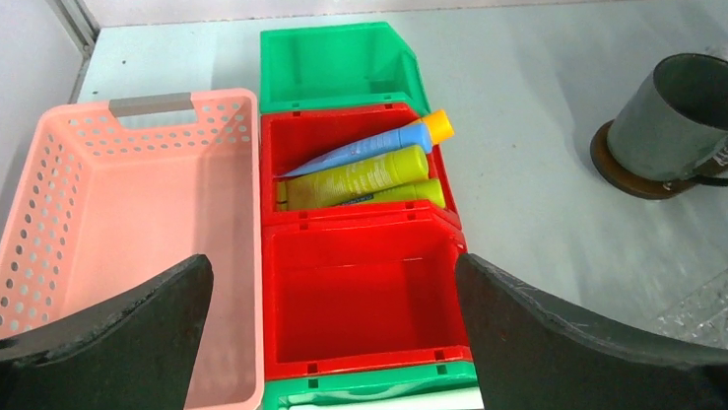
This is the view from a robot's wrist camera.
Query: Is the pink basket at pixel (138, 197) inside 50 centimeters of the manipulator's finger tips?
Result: Yes.
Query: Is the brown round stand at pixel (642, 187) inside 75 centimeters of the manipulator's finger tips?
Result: Yes.
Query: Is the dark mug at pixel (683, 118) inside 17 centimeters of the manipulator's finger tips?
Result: No.
